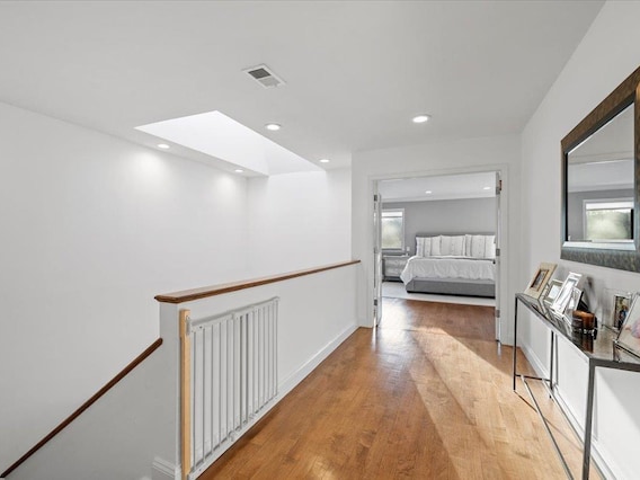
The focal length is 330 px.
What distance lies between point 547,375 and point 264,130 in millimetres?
3388

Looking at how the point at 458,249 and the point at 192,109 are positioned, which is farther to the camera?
the point at 458,249

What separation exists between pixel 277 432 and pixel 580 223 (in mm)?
2233

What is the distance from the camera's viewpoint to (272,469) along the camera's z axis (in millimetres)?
1770

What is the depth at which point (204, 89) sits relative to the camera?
2549mm

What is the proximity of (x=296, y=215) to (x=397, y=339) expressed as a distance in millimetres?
2725

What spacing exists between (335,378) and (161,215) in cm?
297

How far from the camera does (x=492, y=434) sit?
2113 mm

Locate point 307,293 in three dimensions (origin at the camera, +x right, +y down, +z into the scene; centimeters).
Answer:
(-12, 47, 293)

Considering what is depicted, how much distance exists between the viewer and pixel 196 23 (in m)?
1.79

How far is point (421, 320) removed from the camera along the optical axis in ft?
16.2

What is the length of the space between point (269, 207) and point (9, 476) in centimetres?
444

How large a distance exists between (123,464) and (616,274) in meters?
2.68

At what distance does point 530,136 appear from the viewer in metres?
3.35

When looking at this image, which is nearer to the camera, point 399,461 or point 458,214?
point 399,461

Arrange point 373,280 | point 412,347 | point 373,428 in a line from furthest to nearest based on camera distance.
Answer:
point 373,280, point 412,347, point 373,428

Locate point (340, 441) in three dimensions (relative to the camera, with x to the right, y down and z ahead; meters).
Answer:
(0.12, 1.22, 2.03)

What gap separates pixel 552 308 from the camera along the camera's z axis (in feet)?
6.92

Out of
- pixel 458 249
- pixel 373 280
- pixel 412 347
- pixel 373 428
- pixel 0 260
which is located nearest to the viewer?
pixel 373 428

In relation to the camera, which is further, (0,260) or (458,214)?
(458,214)

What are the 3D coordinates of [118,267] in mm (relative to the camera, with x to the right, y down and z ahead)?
(-2272, 311, 3669)

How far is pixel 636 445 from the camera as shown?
4.85 feet

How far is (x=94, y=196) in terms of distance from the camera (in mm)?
3433
